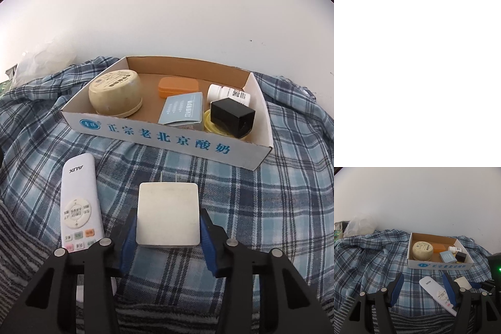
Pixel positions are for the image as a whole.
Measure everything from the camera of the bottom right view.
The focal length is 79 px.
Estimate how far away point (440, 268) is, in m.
0.247
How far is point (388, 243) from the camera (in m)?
0.302
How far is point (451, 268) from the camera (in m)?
0.253
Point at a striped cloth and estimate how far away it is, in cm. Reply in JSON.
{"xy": [410, 321], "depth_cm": 11.2}
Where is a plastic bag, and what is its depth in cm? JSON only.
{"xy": [360, 226], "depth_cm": 25.4}
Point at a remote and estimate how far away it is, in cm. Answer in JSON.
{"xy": [436, 290], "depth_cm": 18.1}
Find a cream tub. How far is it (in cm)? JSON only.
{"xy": [422, 250], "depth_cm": 24.7}
